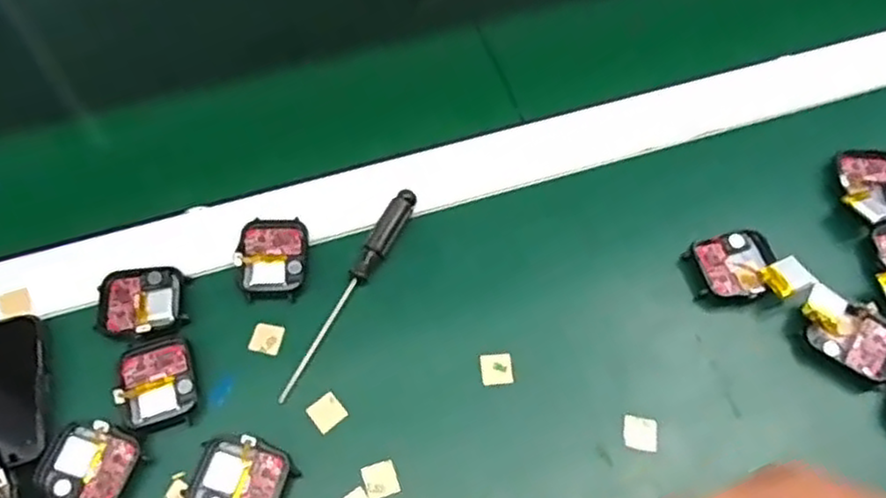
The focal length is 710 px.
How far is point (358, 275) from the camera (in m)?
0.370
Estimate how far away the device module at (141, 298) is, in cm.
37.3
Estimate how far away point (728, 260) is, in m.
0.380
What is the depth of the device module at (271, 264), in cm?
38.7
